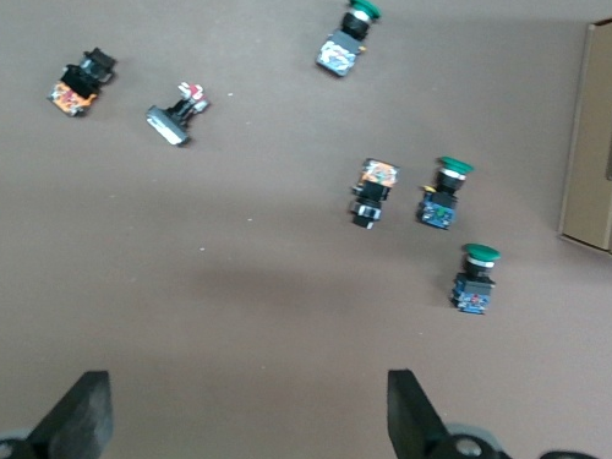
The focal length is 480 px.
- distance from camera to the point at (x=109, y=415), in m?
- ~0.158 m
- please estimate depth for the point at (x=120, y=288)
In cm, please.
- ~56.8 cm
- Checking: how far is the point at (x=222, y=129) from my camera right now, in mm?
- ~534 mm
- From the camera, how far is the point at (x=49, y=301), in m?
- ~0.566 m
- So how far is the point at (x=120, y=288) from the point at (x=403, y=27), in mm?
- ~449 mm
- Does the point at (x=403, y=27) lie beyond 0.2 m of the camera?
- yes
